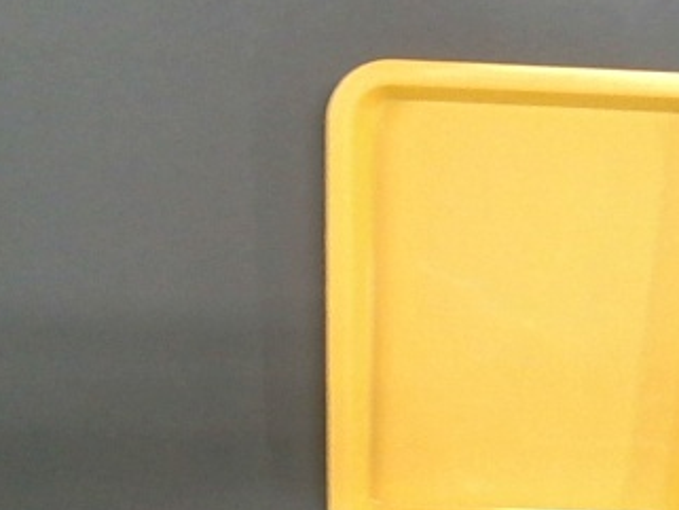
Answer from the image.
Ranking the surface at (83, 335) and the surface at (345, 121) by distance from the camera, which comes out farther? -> The surface at (83, 335)
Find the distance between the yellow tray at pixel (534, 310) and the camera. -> Roughly 54.0 centimetres
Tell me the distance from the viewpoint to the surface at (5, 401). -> Roughly 60.8 centimetres
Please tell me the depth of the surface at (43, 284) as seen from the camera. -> Roughly 58.6 centimetres
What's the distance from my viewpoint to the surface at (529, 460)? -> Roughly 56.2 centimetres
